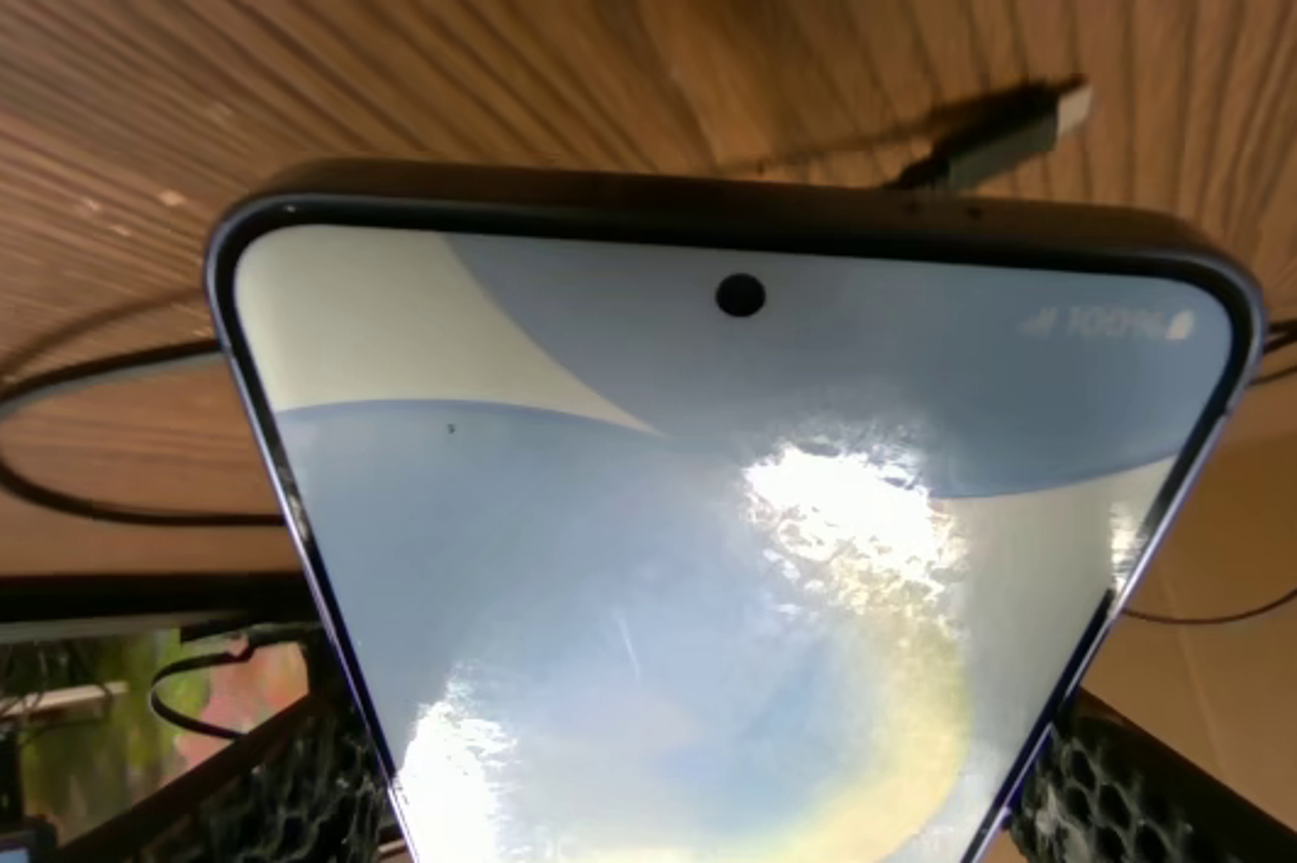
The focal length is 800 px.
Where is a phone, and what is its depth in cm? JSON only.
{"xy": [735, 449], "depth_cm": 6.5}
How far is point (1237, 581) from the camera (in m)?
0.838
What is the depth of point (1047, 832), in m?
0.088
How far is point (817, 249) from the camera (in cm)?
5.6
